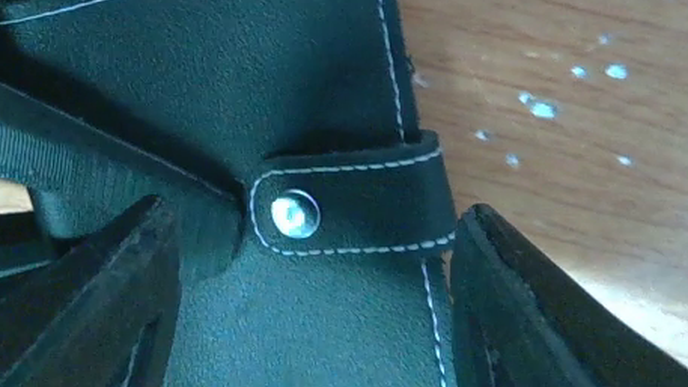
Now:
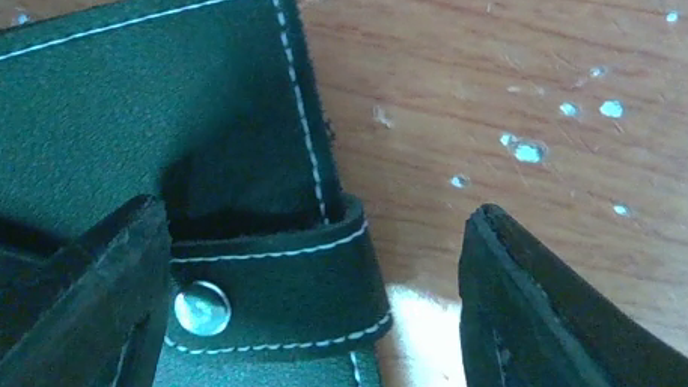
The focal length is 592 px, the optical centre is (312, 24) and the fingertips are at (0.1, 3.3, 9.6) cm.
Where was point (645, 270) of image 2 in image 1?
[646, 214]
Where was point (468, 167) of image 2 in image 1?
[492, 122]
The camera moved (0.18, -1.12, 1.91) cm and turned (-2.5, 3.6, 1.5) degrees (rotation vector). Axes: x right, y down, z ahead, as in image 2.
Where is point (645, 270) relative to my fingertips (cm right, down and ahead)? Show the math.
Same point in image 1: (646, 214)
Lens distortion: small
With the camera's turn undone = (646, 214) rotated by (2.5, -3.6, -1.5) degrees = (599, 172)
Disparity in y = 172 - 270 = -98 px
Pixels from centre = 172 - 24 = 148 px
Depth = (focal length · move down - pixels from centre · move ahead) / disparity = (592 · (-1.12) - 148 · 1.91) / (-98) = (-663.04 - 282.68) / (-98) = -945.72 / (-98) = 9.7 cm
Right of the camera = (x - centre x) · depth / focal length = (645 - 312) · 9.7 / 592 = 5.5 cm
Down from the camera = (y - centre y) · depth / focal length = (270 - 24) · 9.7 / 592 = 4.0 cm
Offset = (right, down, depth) - fingertips = (5.5, 4.0, 9.7) - (0.1, 3.3, 9.6) = (5.4, 0.7, 0.1) cm
Between the fingers? no
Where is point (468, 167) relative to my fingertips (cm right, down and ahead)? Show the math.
Same point in image 1: (492, 122)
Lens distortion: small
With the camera's turn undone = (492, 122) rotated by (2.5, -3.6, -1.5) degrees = (453, 90)
Disparity in y = 90 - 167 = -77 px
Pixels from centre = 90 - 24 = 66 px
Depth = (focal length · move down - pixels from centre · move ahead) / disparity = (592 · (-1.12) - 66 · 1.91) / (-77) = (-663.04 - 126.06) / (-77) = -789.1 / (-77) = 10.2 cm
Right of the camera = (x - centre x) · depth / focal length = (468 - 312) · 10.2 / 592 = 2.7 cm
Down from the camera = (y - centre y) · depth / focal length = (167 - 24) · 10.2 / 592 = 2.5 cm
Offset = (right, down, depth) - fingertips = (2.7, 2.5, 10.2) - (0.1, 3.3, 9.6) = (2.6, -0.8, 0.6) cm
Between the fingers? maybe
